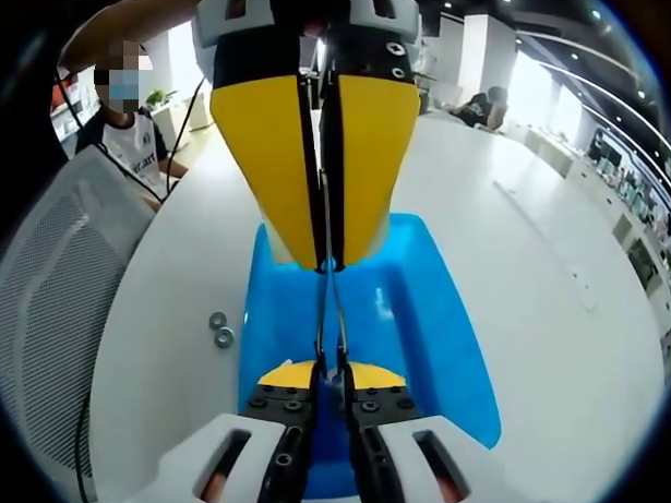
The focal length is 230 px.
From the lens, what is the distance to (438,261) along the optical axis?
14.0 cm

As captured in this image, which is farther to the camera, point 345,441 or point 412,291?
point 412,291

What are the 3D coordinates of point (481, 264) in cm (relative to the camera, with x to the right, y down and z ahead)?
(15.3, 1.3, 20.7)

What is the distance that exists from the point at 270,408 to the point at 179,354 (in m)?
0.123

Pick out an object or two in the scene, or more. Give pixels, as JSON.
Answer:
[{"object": "tweezers", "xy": [340, 311]}]

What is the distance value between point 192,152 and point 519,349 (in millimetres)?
3184

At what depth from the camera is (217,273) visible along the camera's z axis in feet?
0.625

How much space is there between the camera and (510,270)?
0.664 ft

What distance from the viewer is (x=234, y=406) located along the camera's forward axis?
11.5 centimetres

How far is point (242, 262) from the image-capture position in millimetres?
201

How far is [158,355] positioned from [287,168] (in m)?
0.185

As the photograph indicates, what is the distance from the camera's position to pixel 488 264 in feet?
0.681

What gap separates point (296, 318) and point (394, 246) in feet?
0.314

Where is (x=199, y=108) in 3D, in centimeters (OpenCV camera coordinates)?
(-220.2, -235.1, 273.4)

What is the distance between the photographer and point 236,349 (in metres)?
0.144

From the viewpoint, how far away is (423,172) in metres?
0.338

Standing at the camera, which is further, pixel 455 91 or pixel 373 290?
pixel 455 91

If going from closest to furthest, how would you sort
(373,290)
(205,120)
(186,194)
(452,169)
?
(373,290) → (186,194) → (452,169) → (205,120)
